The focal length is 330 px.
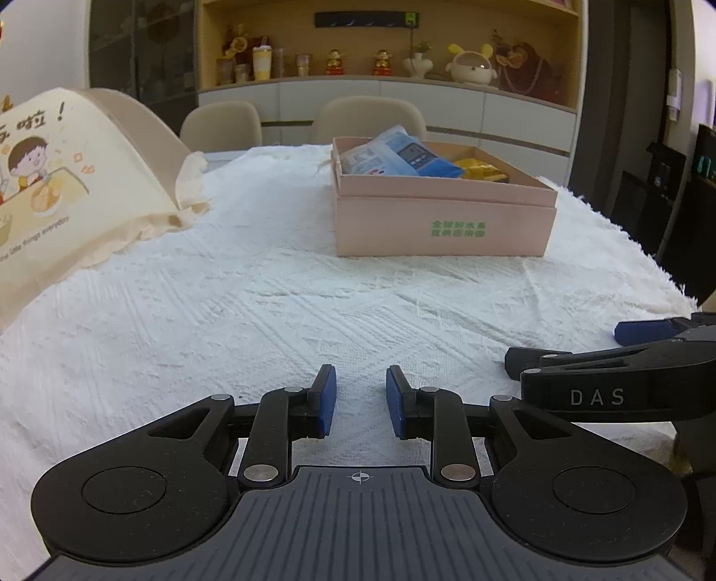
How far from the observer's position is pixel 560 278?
26.0 centimetres

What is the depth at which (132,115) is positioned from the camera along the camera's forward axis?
491 millimetres

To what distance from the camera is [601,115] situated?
6.313 ft

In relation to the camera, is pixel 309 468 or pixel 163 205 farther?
pixel 163 205

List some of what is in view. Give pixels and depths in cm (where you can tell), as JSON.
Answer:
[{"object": "worktop", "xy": [250, 309], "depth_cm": 21.7}, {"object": "cream tote bag", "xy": [58, 178]}]

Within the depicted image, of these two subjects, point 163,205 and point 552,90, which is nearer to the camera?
point 163,205

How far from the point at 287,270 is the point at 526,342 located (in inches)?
7.12

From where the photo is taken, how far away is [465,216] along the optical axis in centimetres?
26.3

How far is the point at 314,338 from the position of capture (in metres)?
0.196

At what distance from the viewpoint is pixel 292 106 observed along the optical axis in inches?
48.25

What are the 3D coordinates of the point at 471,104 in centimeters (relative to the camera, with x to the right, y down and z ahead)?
(44.7, -75.5, 112.1)

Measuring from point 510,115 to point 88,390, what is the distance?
1462 mm

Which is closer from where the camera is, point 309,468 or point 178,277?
point 309,468

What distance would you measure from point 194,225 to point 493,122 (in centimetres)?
125.2

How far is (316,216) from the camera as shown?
1.127 ft

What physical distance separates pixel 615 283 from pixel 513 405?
270mm

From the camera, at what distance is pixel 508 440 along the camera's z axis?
0.072m

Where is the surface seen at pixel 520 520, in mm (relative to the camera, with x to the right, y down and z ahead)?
(29, 40, 44)
